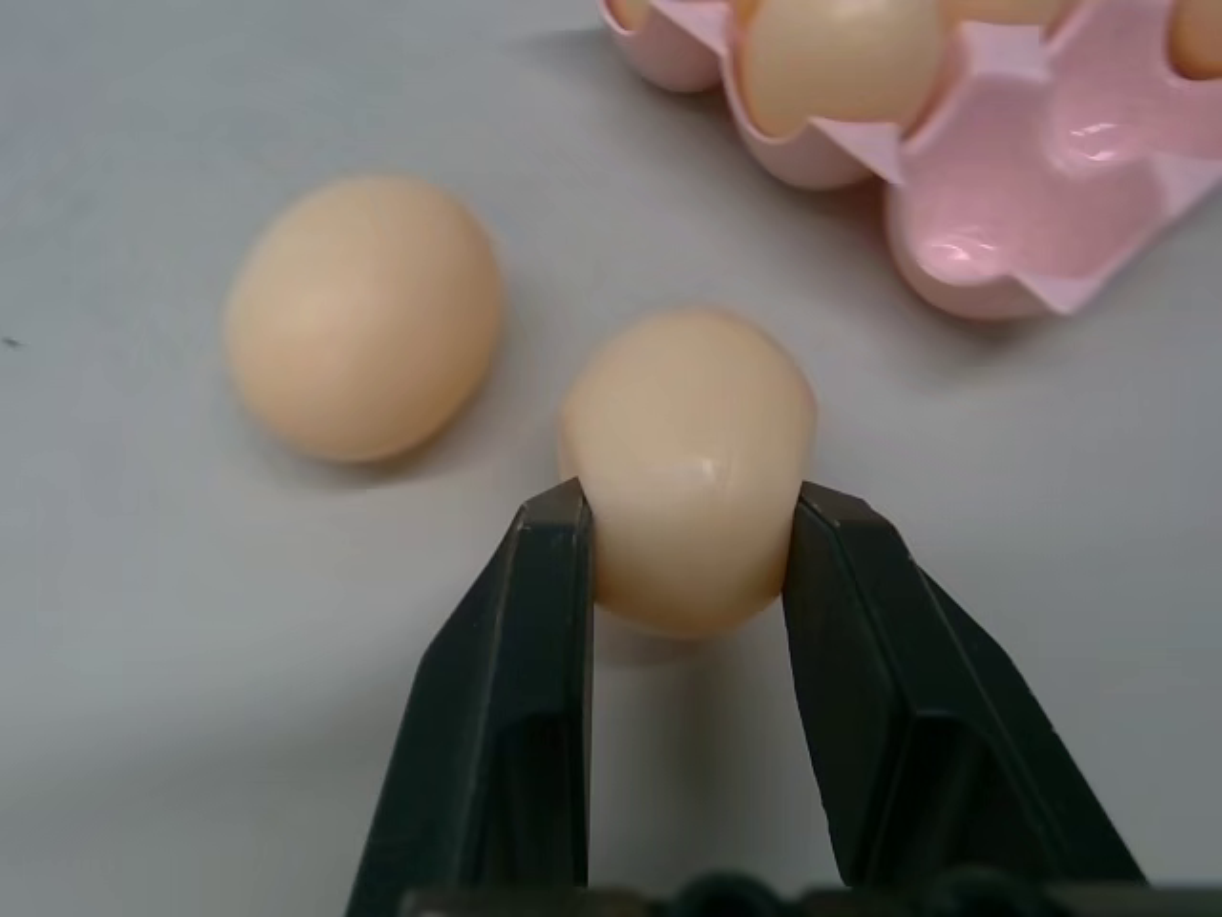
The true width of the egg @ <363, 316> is 36 millimetres.
